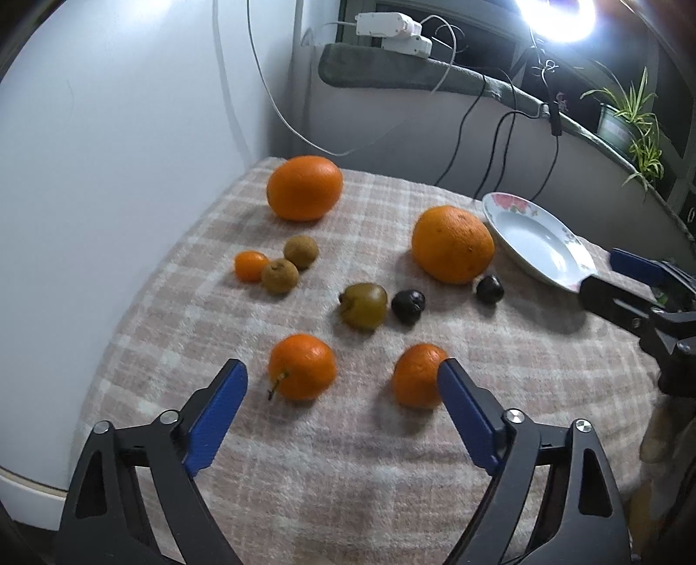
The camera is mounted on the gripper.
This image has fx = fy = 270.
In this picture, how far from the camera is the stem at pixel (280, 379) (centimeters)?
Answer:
12.7 cm
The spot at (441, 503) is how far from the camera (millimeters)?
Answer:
104 mm
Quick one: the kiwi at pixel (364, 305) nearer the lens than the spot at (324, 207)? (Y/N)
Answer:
Y
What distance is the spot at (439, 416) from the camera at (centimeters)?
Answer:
14.1 cm
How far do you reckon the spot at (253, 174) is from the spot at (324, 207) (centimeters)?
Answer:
14.5 cm
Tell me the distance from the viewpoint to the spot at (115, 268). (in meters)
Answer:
0.151 m
